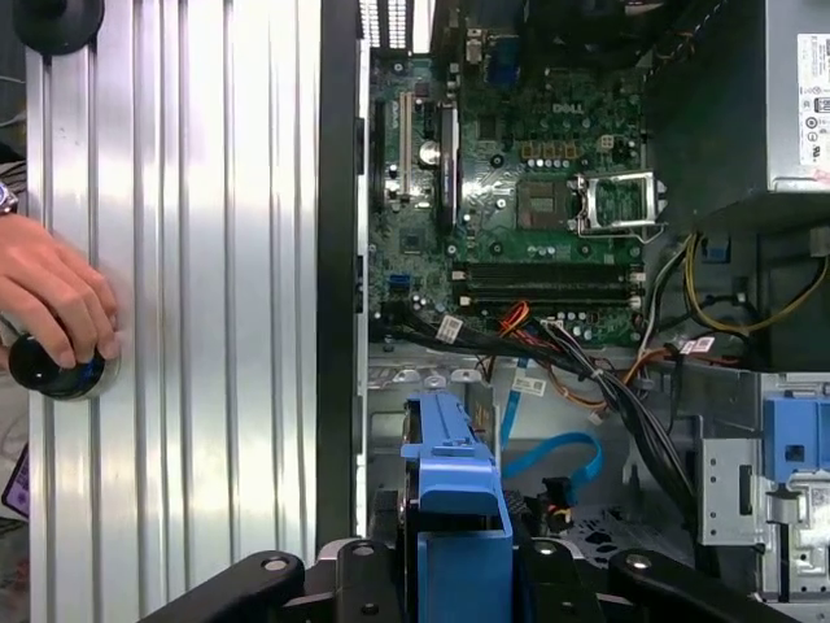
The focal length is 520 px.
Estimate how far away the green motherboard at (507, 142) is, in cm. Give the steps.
True size ≈ 21.6 cm
Edges: (506, 310), (508, 36)
Size in pixels = √((508 - 506)² + (310 - 36)²) = 274 px
Distance from the camera = focal length · true size / size in pixels = 520 · 21.6 / 274 = 41.0 cm
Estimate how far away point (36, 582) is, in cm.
44.3
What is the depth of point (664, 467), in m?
0.328
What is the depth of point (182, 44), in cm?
45.5
